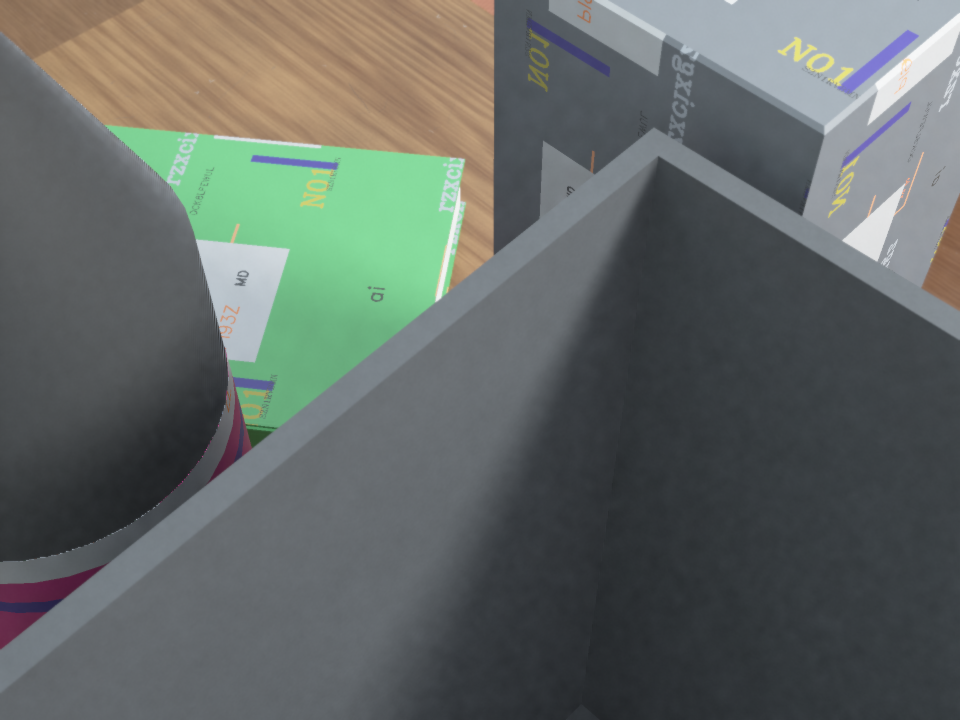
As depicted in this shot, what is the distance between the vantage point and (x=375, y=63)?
0.550 metres

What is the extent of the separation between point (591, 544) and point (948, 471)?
0.356 ft

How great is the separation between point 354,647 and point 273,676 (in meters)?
0.021

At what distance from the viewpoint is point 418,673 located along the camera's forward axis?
0.255 metres

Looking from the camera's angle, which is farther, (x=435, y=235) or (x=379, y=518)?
(x=435, y=235)

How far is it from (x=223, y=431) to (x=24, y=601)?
50mm

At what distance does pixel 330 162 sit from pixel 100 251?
27.5 centimetres

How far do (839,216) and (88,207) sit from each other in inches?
4.97

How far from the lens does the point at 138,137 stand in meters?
0.490

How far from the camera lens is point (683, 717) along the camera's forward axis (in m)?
0.328

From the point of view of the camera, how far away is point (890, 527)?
0.218 meters

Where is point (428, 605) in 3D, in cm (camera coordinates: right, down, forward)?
(-0.9, 4.5, 23.8)

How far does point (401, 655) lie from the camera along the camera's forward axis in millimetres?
242

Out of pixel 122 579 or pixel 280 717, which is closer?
pixel 122 579

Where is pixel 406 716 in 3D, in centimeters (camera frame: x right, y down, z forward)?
(-1.5, 7.2, 26.4)

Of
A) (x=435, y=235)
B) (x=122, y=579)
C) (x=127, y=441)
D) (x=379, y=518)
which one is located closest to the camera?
(x=122, y=579)

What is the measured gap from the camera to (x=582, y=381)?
23.3 centimetres

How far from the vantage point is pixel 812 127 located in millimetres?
197

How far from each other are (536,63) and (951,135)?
0.081 meters

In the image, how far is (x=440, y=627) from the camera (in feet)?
0.818

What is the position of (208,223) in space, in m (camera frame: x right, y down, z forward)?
(-0.097, -0.049, 0.463)

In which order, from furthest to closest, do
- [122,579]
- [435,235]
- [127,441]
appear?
[435,235], [127,441], [122,579]
